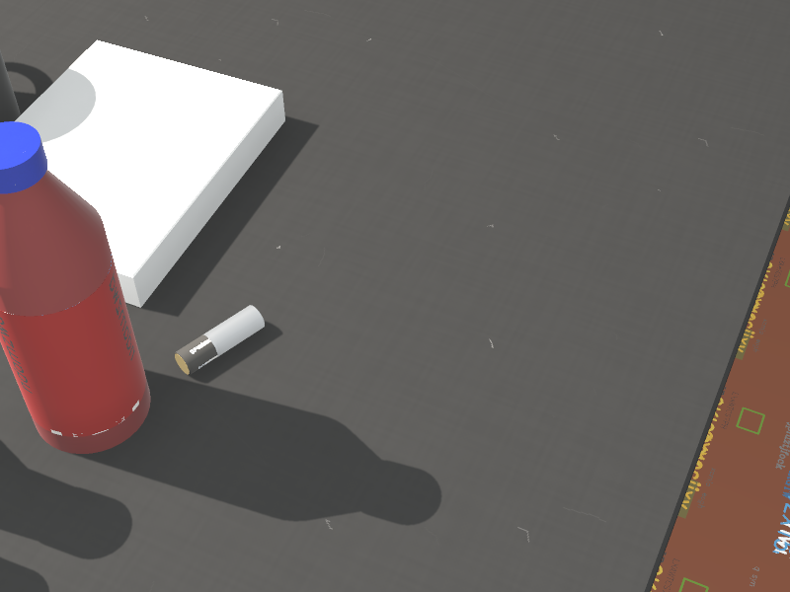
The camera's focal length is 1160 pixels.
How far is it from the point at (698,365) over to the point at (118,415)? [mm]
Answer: roughly 302 millimeters
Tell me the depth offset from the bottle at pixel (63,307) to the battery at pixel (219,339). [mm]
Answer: roughly 110 millimeters
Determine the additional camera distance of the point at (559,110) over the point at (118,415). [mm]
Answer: roughly 187 millimeters
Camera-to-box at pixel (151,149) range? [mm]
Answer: roughly 700 millimeters
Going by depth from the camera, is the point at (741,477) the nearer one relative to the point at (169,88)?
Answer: no
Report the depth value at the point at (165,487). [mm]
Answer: roughly 570 millimeters
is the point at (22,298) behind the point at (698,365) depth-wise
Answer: no
